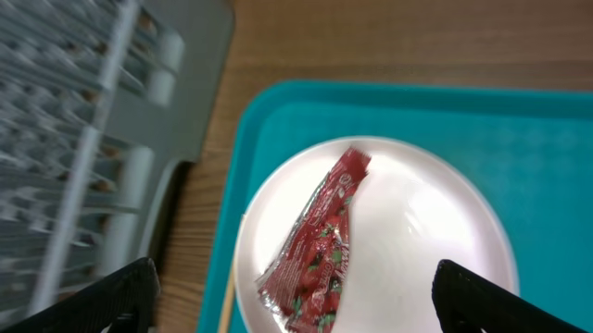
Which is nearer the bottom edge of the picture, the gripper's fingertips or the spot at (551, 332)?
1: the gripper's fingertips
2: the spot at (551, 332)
2
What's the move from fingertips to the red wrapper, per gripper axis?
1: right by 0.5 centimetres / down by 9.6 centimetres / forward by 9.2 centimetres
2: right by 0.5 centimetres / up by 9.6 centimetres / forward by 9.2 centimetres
1
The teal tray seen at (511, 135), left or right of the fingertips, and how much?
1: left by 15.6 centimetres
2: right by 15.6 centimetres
2
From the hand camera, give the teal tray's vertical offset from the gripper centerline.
Up by 0.2 centimetres.
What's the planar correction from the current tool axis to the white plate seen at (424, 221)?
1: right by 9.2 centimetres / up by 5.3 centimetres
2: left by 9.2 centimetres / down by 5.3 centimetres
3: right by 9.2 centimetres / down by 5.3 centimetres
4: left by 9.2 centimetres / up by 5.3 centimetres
3
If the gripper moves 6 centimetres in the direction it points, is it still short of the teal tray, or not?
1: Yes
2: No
1
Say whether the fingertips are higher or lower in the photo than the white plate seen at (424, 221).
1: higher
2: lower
2
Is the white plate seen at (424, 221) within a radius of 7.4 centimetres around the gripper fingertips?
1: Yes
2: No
2
